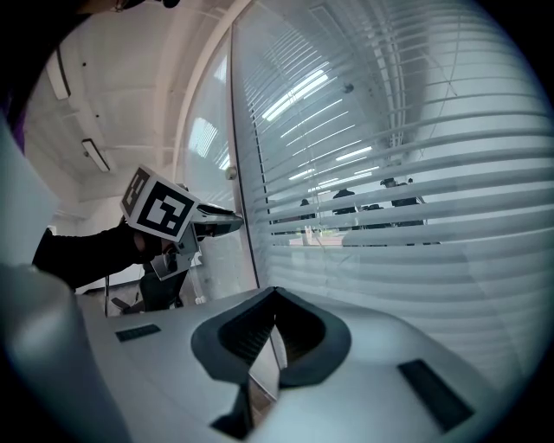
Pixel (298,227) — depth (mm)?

206 mm.

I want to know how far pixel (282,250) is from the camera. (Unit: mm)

238 mm.

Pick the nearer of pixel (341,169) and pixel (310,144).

Pixel (341,169).

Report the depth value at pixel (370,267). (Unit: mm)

132 mm.

